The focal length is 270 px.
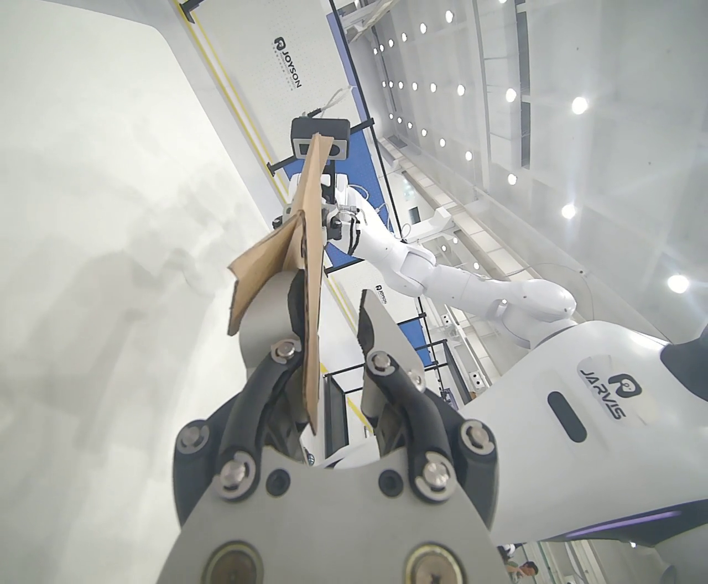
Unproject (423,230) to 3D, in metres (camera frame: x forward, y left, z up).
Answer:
(6.042, -1.959, 1.511)

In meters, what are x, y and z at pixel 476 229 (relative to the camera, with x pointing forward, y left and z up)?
(5.616, -2.967, 1.453)

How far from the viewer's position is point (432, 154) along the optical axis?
613.2 cm

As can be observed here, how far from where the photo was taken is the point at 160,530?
0.188 metres

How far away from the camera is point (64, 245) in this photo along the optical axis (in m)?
0.190

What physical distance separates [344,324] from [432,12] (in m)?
5.968

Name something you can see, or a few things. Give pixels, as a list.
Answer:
- carton [312,249]

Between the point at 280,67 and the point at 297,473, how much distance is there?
3.004 metres

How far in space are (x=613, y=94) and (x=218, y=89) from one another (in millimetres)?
4120

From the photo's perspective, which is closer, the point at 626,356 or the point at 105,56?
the point at 105,56

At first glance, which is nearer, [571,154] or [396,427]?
[396,427]

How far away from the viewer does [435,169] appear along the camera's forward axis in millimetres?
6082

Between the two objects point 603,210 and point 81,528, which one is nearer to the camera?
point 81,528

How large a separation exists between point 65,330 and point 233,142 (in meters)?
2.452

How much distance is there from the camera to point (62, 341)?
0.170 metres

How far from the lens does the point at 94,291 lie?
0.203 meters

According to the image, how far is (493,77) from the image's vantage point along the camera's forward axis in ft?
13.366

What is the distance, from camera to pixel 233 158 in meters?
2.038
